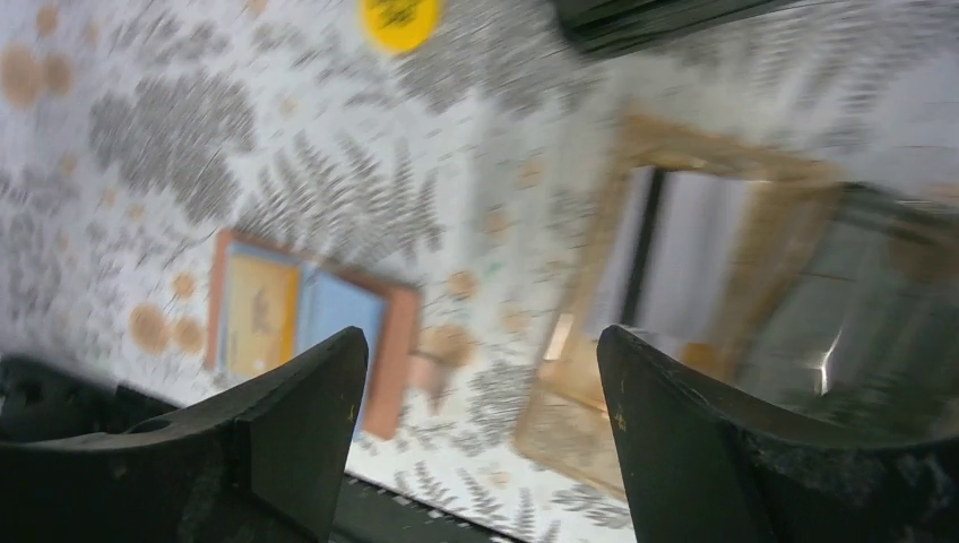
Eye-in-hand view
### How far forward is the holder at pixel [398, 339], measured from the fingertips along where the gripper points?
9.0cm

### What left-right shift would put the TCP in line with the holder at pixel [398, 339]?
5.4cm to the left

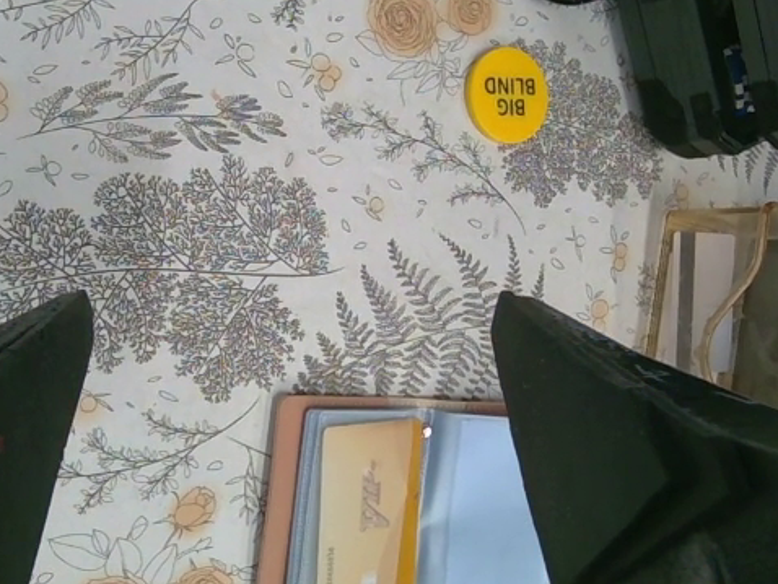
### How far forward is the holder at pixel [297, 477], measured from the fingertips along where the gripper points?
3.3cm

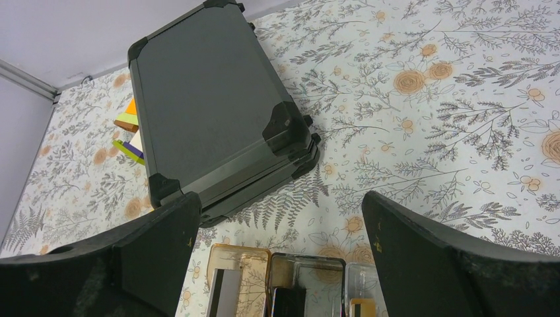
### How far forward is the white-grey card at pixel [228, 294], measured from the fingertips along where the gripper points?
1.9cm

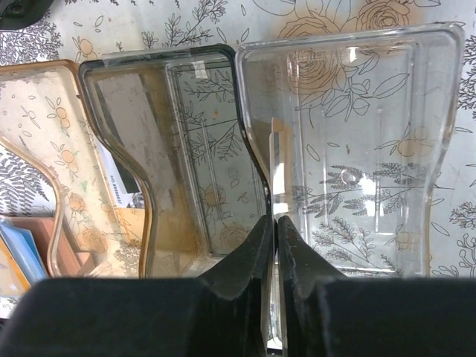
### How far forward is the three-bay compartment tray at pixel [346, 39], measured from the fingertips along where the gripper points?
8.2cm

